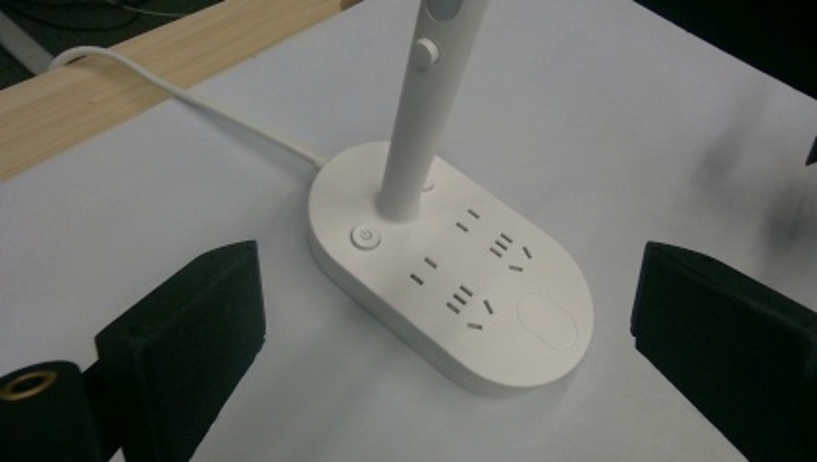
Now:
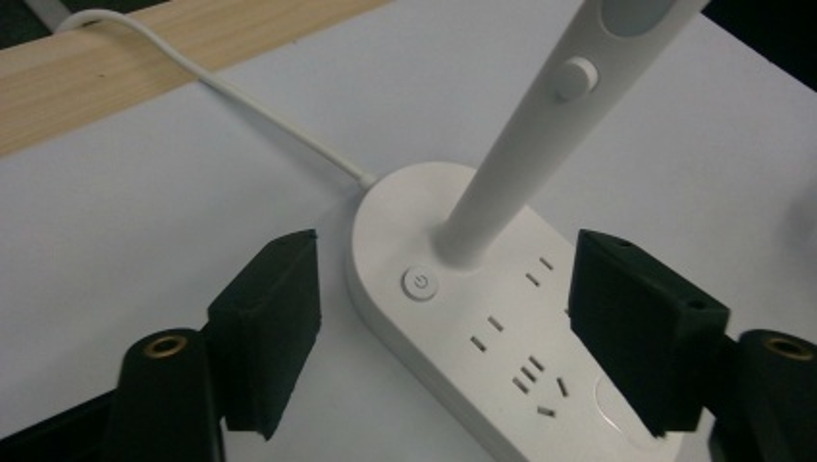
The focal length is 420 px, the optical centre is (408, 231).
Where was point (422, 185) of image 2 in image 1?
[365, 161]
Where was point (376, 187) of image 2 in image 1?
[326, 166]
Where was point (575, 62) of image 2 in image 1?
[420, 42]
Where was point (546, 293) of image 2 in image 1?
[473, 236]
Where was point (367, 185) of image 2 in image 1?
[319, 166]
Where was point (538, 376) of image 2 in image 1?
[468, 299]
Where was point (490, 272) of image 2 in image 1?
[425, 224]
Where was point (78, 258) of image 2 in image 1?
[87, 247]
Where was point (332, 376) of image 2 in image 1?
[303, 321]
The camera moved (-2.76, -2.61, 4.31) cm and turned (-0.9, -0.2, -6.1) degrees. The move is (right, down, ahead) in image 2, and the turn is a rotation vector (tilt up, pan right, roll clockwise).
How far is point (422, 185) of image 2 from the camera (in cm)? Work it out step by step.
Same point in image 1: (365, 161)
Lens distortion: small
Corrected for the turn = (365, 161) rotated by (0.9, 0.2, 6.1) degrees = (374, 150)
Shift in x = 374 - 422 = -48 px
Pixels from centre = 374 - 408 = -34 px
Depth = (focal length * move right - pixels from centre * move ahead) / shift = (420 * (-2.76) - (-34) * 4.31) / (-48) = (-1159.2 - (-146.54)) / (-48) = -1012.66 / (-48) = 21.1 cm
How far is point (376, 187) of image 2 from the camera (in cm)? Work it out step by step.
Same point in image 1: (326, 166)
Lens distortion: small
Corrected for the turn = (326, 166) rotated by (0.9, 0.2, 6.1) degrees = (335, 151)
Shift in x = 335 - 376 = -41 px
Pixels from centre = 335 - 408 = -73 px
Depth = (focal length * move right - pixels from centre * move ahead) / shift = (420 * (-2.76) - (-73) * 4.31) / (-41) = (-1159.2 - (-314.63)) / (-41) = -844.57 / (-41) = 20.6 cm
